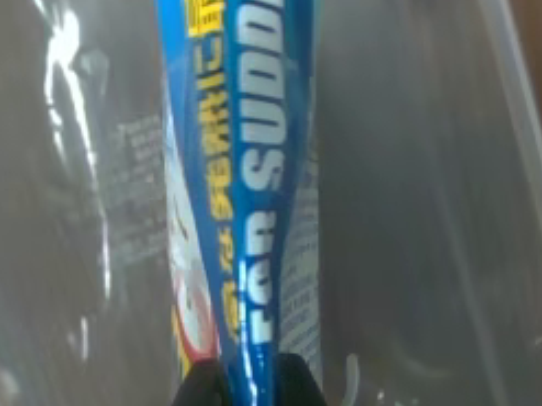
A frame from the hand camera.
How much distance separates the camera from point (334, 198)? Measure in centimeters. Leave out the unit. 23.7
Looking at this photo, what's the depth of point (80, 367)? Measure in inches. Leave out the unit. 8.5
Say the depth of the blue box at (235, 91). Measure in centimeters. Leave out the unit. 7.8
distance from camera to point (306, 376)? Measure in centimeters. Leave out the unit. 8.7
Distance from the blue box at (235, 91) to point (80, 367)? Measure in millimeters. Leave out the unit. 159
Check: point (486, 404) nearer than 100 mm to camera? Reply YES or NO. NO.
